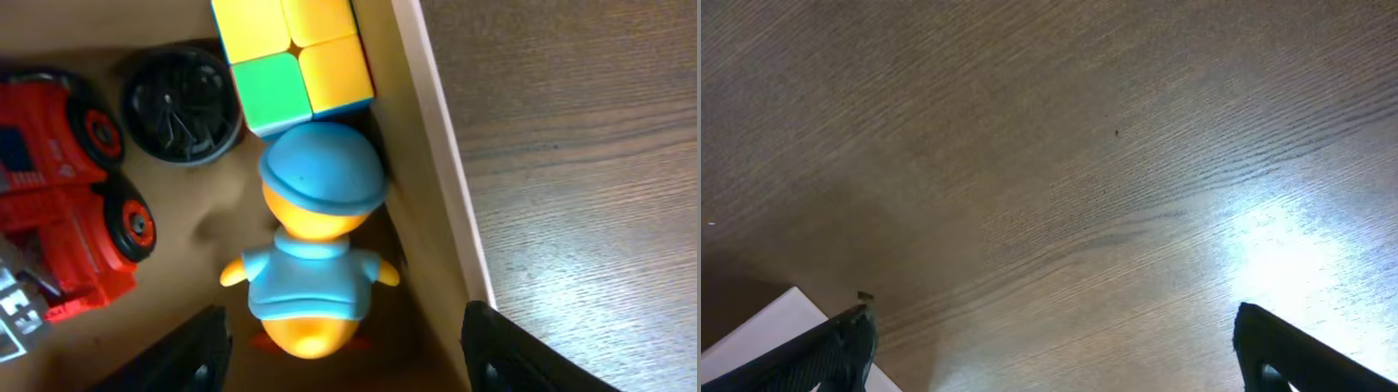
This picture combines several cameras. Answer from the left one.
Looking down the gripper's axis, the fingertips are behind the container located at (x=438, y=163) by 2 centimeters.
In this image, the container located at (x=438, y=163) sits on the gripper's right.
